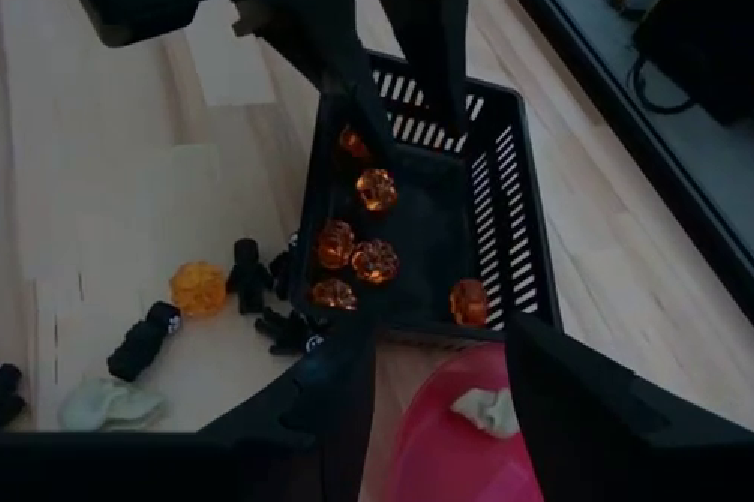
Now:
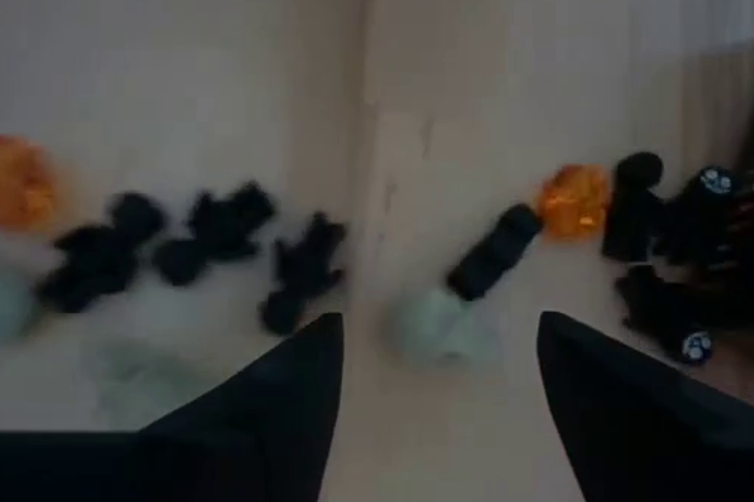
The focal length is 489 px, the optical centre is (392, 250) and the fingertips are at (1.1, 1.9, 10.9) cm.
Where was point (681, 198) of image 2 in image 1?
[277, 258]
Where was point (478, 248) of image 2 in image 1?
[126, 341]
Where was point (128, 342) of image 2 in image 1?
out of view
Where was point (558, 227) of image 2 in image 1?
[191, 306]
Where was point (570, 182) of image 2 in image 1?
[185, 275]
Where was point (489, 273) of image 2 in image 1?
[144, 356]
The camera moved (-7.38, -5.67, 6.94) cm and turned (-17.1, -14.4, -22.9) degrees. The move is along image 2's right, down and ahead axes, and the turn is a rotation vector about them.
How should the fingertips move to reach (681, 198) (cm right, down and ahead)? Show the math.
Match in image 1: (277, 258)
Lens distortion: small
With the camera's turn undone = (277, 258) rotated by (17.1, 14.4, 22.9) degrees = (433, 90)
Parallax in x = 433 − 681 = -248 px
Pixels from centre = 433 − 392 = 41 px
Depth = (focal length × move right − pixels from centre × move ahead) / parallax = (489 × (-7.38) − 41 × 6.94) / (-248) = (-3608.82 − 284.54) / (-248) = -3893.36 / (-248) = 15.7 cm
Right of the camera = (x − centre x) × depth / focal length = (681 − 392) × 15.7 / 489 = 9.3 cm
Down from the camera = (y − centre y) × depth / focal length = (198 − 250) × 15.7 / 489 = -1.7 cm
From the fingertips = (right, down, depth) − fingertips = (9.3, -1.7, 15.7) − (1.1, 1.9, 10.9) = (8.2, -3.6, 4.8) cm
Would closing now pinch that exact spot? no
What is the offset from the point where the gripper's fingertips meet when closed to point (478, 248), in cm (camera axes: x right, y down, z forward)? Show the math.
Match in image 1: (126, 341)
Lens distortion: small
With the camera's turn undone = (126, 341) rotated by (17.1, 14.4, 22.9) degrees = (278, 116)
Parallax in x = 278 − 478 = -200 px
Pixels from centre = 278 − 392 = -114 px
Depth = (focal length × move right − pixels from centre × move ahead) / parallax = (489 × (-7.38) − (-114) × 6.94) / (-200) = (-3608.82 − (-791.16)) / (-200) = -2817.66 / (-200) = 14.1 cm
Right of the camera = (x − centre x) × depth / focal length = (478 − 392) × 14.1 / 489 = 2.5 cm
Down from the camera = (y − centre y) × depth / focal length = (248 − 250) × 14.1 / 489 = -0.1 cm
From the fingertips = (right, down, depth) − fingertips = (2.5, -0.1, 14.1) − (1.1, 1.9, 10.9) = (1.4, -2.0, 3.2) cm
Would closing now pinch that exact spot? no
